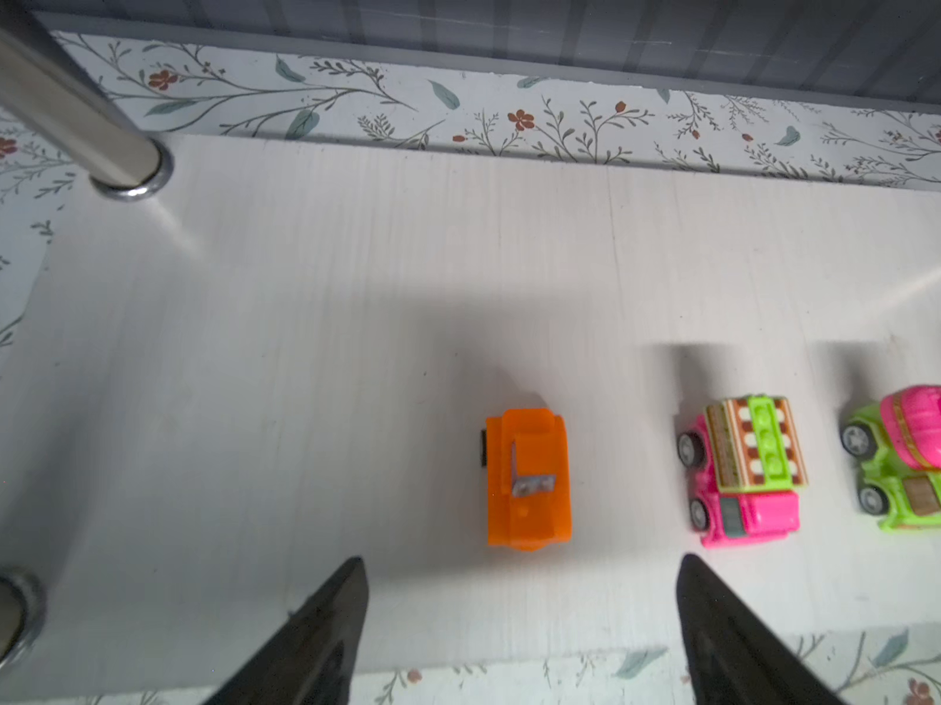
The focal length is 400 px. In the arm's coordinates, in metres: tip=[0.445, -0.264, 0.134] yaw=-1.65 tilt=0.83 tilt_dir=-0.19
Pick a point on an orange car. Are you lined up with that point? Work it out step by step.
Orange car: pixel (525, 480)
Going straight down, the gripper lands at: (500, 559)
Error right in the image ≈ 0.004 m
Error up in the image ≈ 0.023 m
Image right, in the arm's axes = (cos(yaw), sin(yaw)) = (cos(-1.65), sin(-1.65)) = (-0.079, -0.997)
Image up, in the arm's axes = (-sin(yaw), cos(yaw)) = (0.997, -0.079)
Move = error right × image right + error up × image up = 0.004 × (-0.079, -0.997) + 0.023 × (0.997, -0.079) = (0.023, -0.006) m
Target = tip + move = (0.445, -0.264) + (0.023, -0.006) = (0.468, -0.270) m
Length of the move = √(0.023² + (-0.006)²) = 0.024 m
Lined up (within 0.02 m)? 0.024 ≥ 0.02, so no
